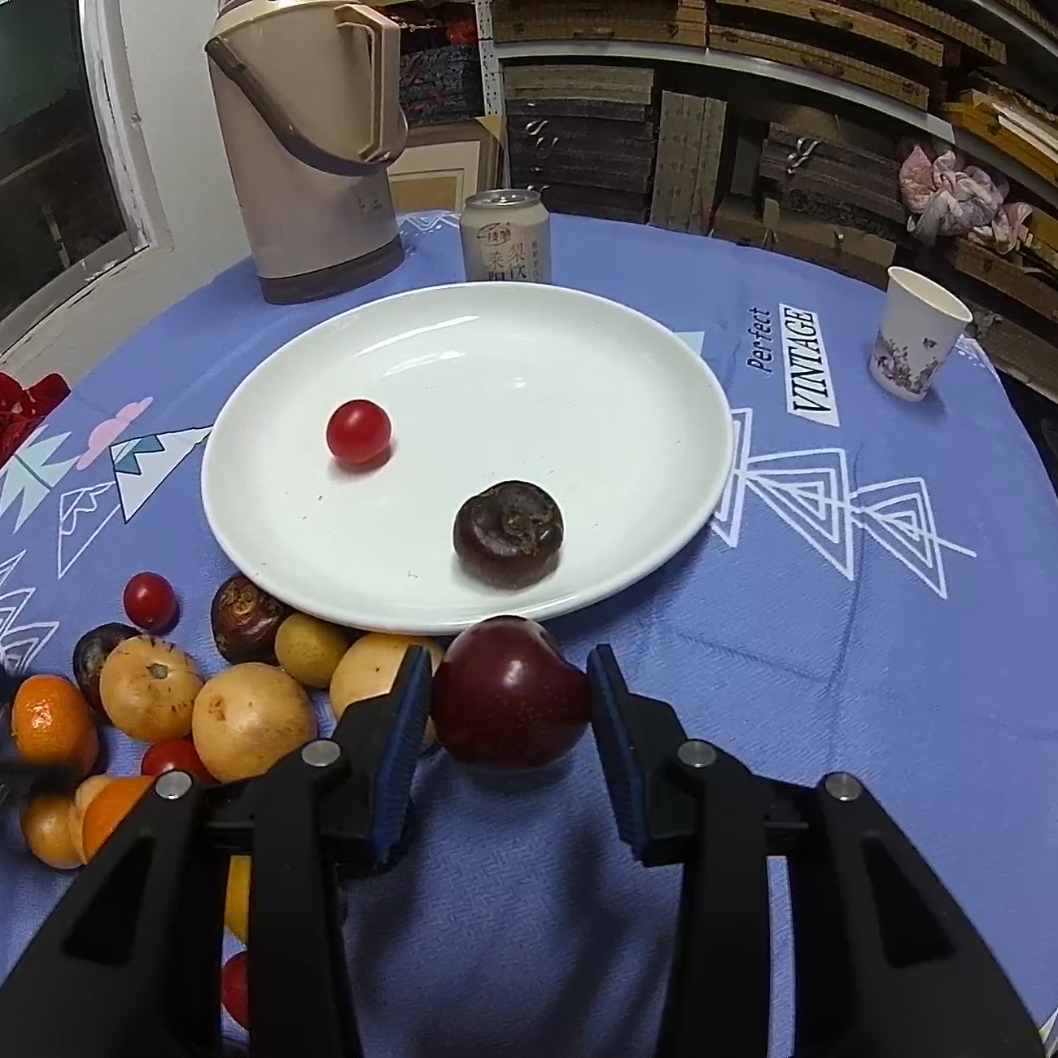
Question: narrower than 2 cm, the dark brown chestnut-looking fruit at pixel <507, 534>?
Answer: No

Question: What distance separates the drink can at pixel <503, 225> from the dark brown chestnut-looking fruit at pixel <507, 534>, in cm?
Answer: Close to 23.3 cm.

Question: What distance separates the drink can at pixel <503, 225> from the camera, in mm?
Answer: Somewhere near 288 mm.

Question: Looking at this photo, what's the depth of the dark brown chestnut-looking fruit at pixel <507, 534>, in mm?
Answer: Looks like 179 mm.

